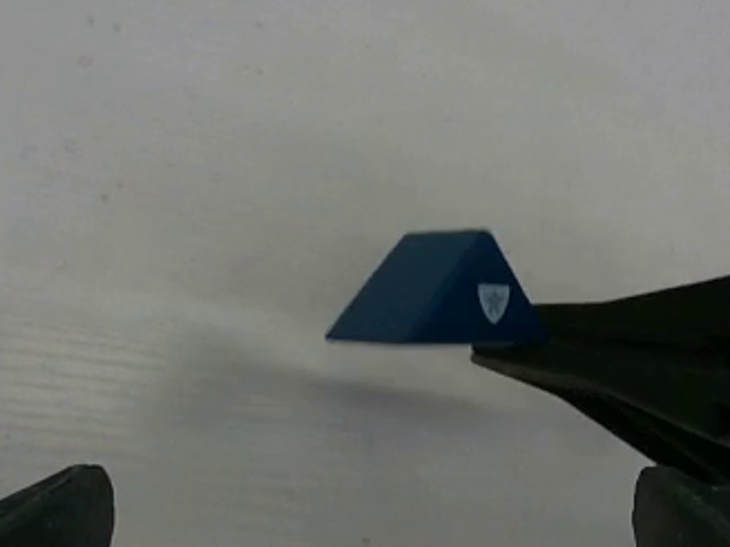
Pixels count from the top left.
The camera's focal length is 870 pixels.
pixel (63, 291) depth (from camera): 27 cm.
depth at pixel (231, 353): 29 cm.
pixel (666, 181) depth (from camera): 42 cm.
